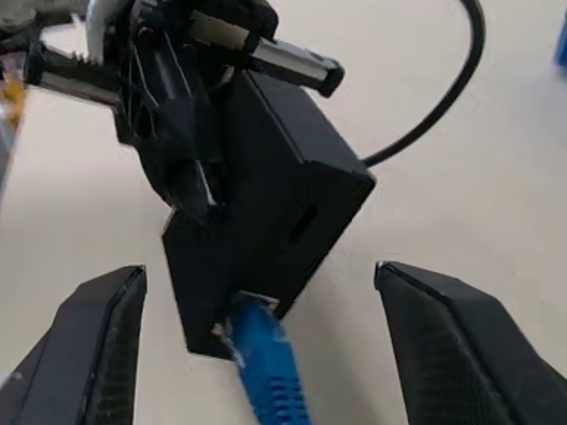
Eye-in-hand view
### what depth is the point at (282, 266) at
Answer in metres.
0.13 m

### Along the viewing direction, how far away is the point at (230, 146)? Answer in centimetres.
14 cm

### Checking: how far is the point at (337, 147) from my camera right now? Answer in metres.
0.13 m

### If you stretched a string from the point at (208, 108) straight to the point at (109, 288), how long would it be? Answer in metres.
0.07 m

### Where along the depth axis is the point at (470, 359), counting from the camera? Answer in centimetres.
7 cm

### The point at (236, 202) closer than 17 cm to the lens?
yes

